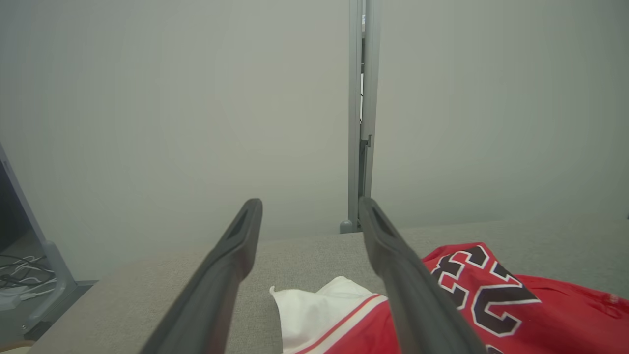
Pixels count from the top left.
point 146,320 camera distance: 29.7 centimetres
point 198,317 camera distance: 5.5 centimetres
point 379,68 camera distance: 61.0 centimetres
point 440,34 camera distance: 58.2 centimetres
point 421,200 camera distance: 75.8 centimetres
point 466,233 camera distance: 44.5 centimetres
